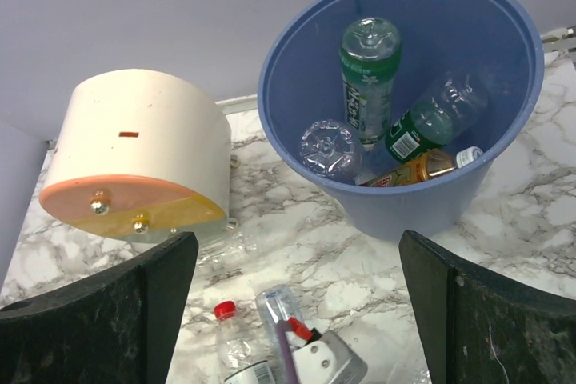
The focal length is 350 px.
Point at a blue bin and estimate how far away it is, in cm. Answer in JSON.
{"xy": [461, 34], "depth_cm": 35.9}
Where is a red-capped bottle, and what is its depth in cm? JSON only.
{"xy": [233, 342], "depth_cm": 53.2}
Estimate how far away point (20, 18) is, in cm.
54.3
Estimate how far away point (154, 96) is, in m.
0.450
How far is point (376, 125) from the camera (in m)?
0.444
